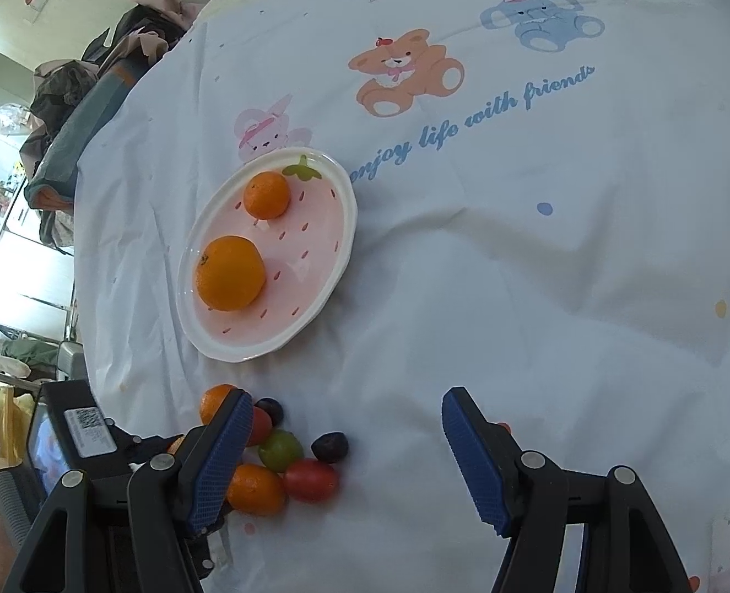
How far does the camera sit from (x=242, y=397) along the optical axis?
102mm

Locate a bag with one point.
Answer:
[63,87]

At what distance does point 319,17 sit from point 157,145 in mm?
330

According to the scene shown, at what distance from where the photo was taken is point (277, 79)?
36.4 cm

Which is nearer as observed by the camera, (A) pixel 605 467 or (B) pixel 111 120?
(A) pixel 605 467

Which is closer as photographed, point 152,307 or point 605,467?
point 605,467

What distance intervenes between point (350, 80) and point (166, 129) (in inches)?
13.96

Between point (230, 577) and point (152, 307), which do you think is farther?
point (152, 307)

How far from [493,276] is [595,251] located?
0.217 ft

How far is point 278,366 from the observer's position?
0.25 metres

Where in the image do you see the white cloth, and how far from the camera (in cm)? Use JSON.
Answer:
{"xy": [526, 298], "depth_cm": 17.9}

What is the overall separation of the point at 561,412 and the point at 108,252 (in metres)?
0.57

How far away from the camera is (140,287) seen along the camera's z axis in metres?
0.34

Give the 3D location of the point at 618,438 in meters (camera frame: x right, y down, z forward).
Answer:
(0.132, 0.071, 0.127)

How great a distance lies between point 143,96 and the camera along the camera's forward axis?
1.654 feet

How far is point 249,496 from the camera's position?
0.19 metres

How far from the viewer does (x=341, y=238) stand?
24.9 cm

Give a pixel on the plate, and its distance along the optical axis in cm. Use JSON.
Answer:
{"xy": [329, 281], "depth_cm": 22.6}

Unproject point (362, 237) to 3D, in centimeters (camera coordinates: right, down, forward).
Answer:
(-0.2, -4.3, 24.5)

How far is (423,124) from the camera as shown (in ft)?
0.81
